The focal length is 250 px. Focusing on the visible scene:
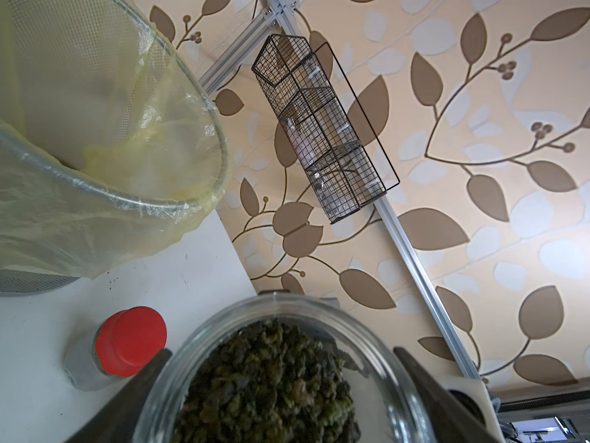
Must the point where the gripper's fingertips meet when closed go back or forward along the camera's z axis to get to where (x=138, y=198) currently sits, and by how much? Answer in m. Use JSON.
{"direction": "forward", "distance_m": 0.093}

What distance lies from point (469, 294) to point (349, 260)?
0.27 metres

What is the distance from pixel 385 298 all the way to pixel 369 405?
625mm

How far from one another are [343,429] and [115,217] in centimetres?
19.6

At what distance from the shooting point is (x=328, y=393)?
0.08 m

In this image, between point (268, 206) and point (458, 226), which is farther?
point (268, 206)

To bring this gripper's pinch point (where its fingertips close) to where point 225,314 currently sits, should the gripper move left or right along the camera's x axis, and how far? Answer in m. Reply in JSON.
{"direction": "left", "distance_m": 0.018}

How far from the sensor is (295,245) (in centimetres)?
71.3

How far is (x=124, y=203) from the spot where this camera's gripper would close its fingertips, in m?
0.16

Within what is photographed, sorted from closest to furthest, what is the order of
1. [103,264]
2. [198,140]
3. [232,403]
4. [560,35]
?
[232,403], [103,264], [198,140], [560,35]

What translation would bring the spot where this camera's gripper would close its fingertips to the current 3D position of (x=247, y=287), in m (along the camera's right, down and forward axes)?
(-0.129, 0.120, 0.587)

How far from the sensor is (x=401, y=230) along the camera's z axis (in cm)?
58.8

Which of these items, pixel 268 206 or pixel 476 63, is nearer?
pixel 476 63

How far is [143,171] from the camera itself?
332 mm

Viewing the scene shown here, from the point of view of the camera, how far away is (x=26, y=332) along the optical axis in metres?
0.29

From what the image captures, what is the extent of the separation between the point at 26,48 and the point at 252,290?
1.949 feet

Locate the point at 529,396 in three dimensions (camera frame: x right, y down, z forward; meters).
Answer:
(0.512, 0.359, 0.570)

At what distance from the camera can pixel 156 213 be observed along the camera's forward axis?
7.89 inches

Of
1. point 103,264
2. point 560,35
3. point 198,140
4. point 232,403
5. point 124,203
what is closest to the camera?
point 232,403

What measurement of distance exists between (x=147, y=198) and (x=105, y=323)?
0.18 m

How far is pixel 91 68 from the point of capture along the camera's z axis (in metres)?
0.30

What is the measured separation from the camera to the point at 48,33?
25.2 cm

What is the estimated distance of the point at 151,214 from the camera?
0.644 feet

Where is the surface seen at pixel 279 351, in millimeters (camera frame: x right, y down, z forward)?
(-5, 39, 80)

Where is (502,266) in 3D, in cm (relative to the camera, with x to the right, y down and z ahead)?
(43.8, 9.0, 55.1)

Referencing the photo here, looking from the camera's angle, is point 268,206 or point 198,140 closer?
point 198,140

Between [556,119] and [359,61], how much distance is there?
0.39m
